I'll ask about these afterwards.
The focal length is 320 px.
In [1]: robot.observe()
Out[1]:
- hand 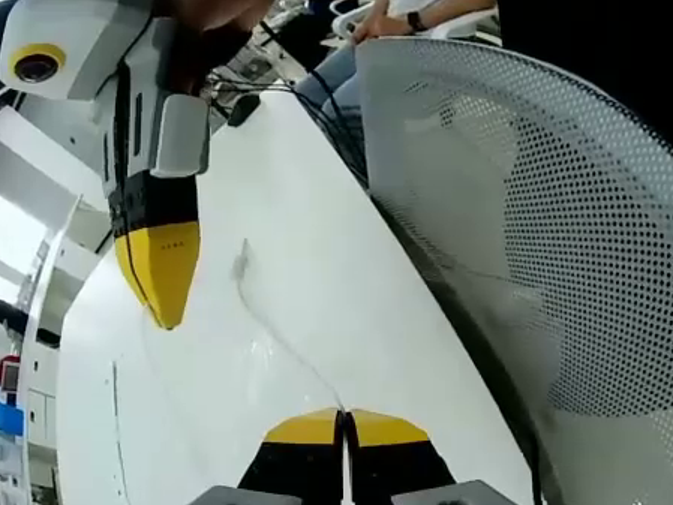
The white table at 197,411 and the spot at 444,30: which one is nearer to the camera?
the white table at 197,411

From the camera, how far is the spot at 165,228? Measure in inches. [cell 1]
5 inches

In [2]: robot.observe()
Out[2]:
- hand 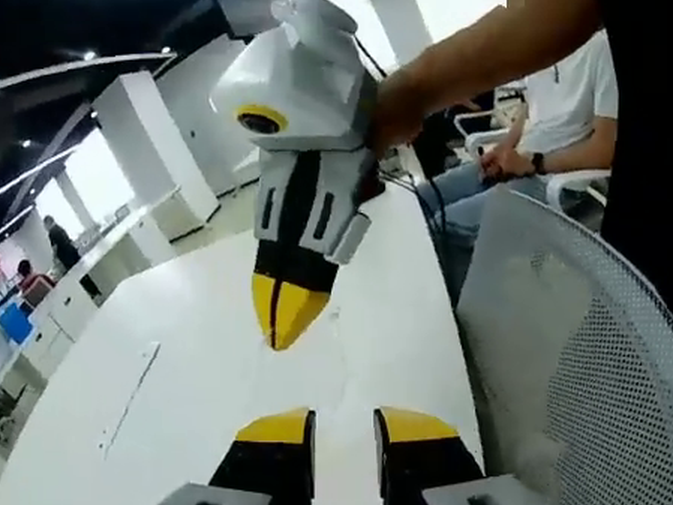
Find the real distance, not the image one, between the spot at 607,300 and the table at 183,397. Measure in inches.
22 inches

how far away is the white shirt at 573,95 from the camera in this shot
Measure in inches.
27 inches

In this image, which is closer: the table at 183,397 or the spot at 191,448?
the spot at 191,448

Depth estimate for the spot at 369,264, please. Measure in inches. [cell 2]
22 inches

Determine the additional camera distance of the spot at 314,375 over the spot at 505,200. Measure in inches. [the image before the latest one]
4 inches

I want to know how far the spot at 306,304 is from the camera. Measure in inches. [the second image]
8 inches

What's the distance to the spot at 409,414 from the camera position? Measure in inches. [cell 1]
9 inches

